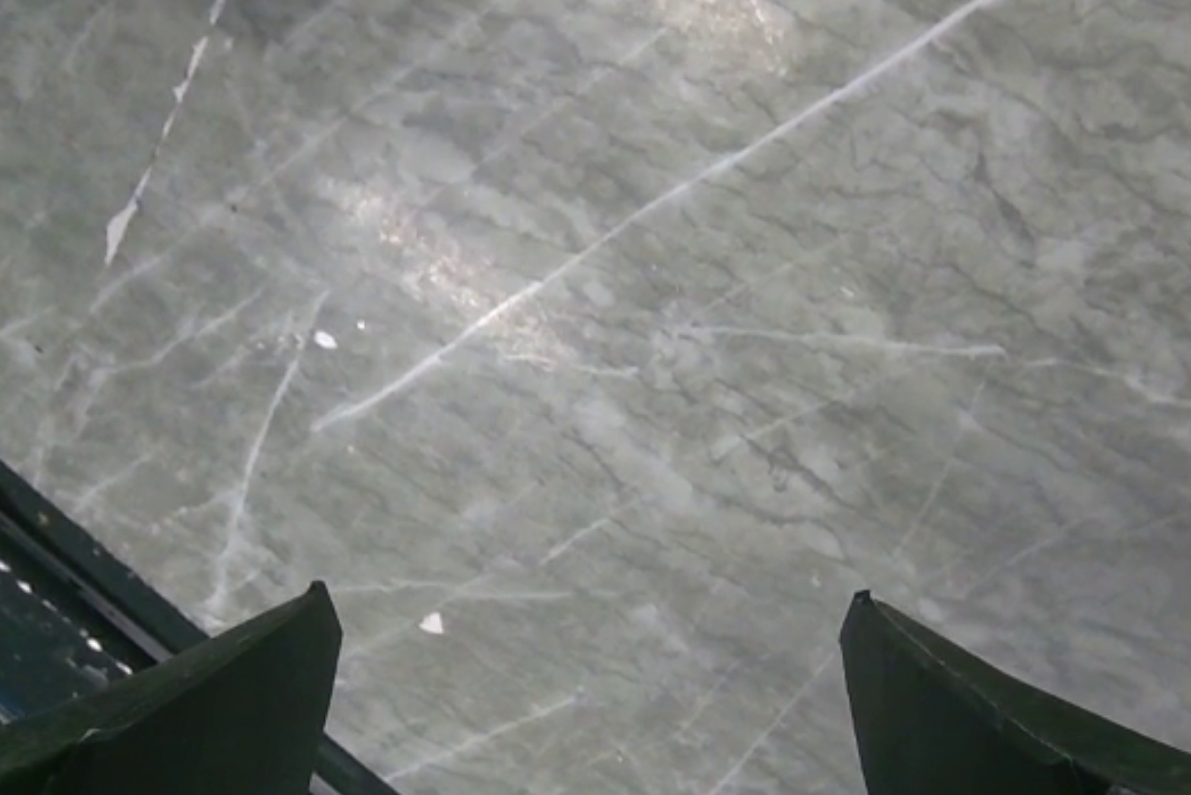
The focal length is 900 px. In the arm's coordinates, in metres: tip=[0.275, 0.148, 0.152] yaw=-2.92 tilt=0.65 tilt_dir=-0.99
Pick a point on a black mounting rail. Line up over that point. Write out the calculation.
Black mounting rail: at (10, 602)
Where the gripper would land: (722, 446)
Gap right in the image ~ -0.300 m
Gap up in the image ~ -0.082 m
Image right, in the arm's axes = (cos(yaw), sin(yaw)) = (cos(-2.92), sin(-2.92)) = (-0.976, -0.220)
Image up, in the arm's axes = (-sin(yaw), cos(yaw)) = (0.220, -0.976)
Move = gap right * image right + gap up * image up = -0.300 * (-0.976, -0.220) + (-0.082) * (0.220, -0.976) = (0.275, 0.146) m
Target = tip + move = (0.275, 0.148) + (0.275, 0.146) = (0.550, 0.294) m
Distance to move = sqrt(0.275**2 + 0.146**2) = 0.311 m
Lined up already (within 0.02 m)? 0.311 >= 0.02, so no
